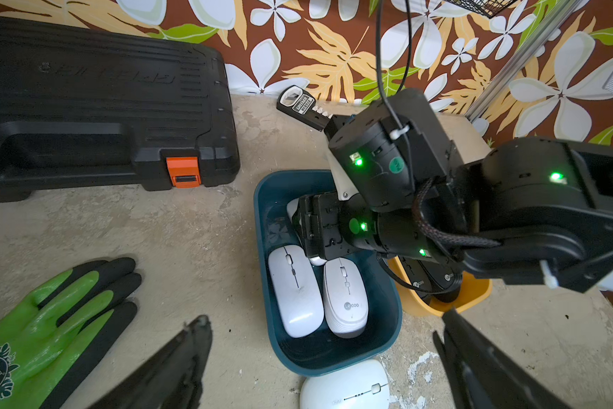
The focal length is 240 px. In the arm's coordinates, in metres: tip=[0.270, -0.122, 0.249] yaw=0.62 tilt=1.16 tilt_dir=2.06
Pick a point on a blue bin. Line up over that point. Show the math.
Blue bin: pixel (317, 353)
Where the gripper would land: (268, 372)
Offset right in the picture ~ 0.057 m
Offset up in the picture ~ 0.018 m
Picture right, in the arm's axes = (cos(yaw), sin(yaw)) = (cos(0.62), sin(0.62)) = (0.814, 0.581)
Picture up, in the arm's axes = (-sin(yaw), cos(yaw)) = (-0.581, 0.814)
Move = offset right * picture right + offset up * picture up = 0.057 * (0.814, 0.581) + 0.018 * (-0.581, 0.814) = (0.036, 0.048) m
Goal = tip + move = (0.270, -0.122) + (0.036, 0.048) = (0.306, -0.074) m
Distance to move = sqrt(0.036**2 + 0.048**2) = 0.060 m
Lined up before the move (within 0.02 m)? 0.060 >= 0.02, so no
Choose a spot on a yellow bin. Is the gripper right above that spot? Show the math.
Yellow bin: pixel (475, 289)
Where the gripper would land: (268, 372)
Offset right in the picture ~ 0.302 m
Offset up in the picture ~ 0.103 m
Picture right, in the arm's axes = (cos(yaw), sin(yaw)) = (cos(0.62), sin(0.62)) = (0.814, 0.581)
Picture up, in the arm's axes = (-sin(yaw), cos(yaw)) = (-0.581, 0.814)
Move = offset right * picture right + offset up * picture up = 0.302 * (0.814, 0.581) + 0.103 * (-0.581, 0.814) = (0.186, 0.259) m
Goal = tip + move = (0.270, -0.122) + (0.186, 0.259) = (0.456, 0.137) m
Distance to move = sqrt(0.186**2 + 0.259**2) = 0.319 m
Lined up (within 0.02 m)? 0.319 >= 0.02, so no
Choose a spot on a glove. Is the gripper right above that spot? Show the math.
Glove: pixel (59, 332)
Where the gripper would land: (268, 372)
Offset right in the picture ~ -0.202 m
Offset up in the picture ~ 0.024 m
Picture right, in the arm's axes = (cos(yaw), sin(yaw)) = (cos(0.62), sin(0.62)) = (0.814, 0.581)
Picture up, in the arm's axes = (-sin(yaw), cos(yaw)) = (-0.581, 0.814)
Move = offset right * picture right + offset up * picture up = -0.202 * (0.814, 0.581) + 0.024 * (-0.581, 0.814) = (-0.178, -0.098) m
Goal = tip + move = (0.270, -0.122) + (-0.178, -0.098) = (0.092, -0.220) m
Distance to move = sqrt((-0.178)**2 + (-0.098)**2) = 0.203 m
Lined up (within 0.02 m)? 0.203 >= 0.02, so no
